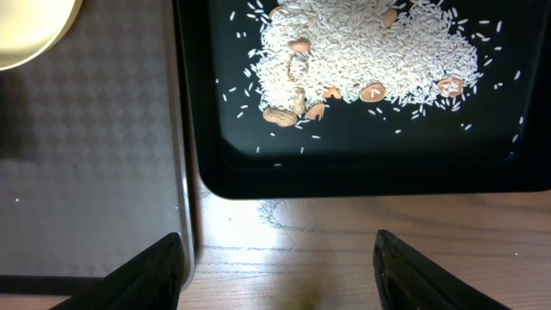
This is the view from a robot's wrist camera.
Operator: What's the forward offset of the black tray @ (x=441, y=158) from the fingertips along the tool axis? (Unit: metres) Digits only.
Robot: 0.142
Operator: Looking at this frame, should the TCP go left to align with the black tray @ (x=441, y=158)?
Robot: No.
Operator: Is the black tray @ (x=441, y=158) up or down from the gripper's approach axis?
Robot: down
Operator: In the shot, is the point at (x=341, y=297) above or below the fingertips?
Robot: Below.
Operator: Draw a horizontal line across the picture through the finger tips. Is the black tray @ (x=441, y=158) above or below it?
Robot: Above.
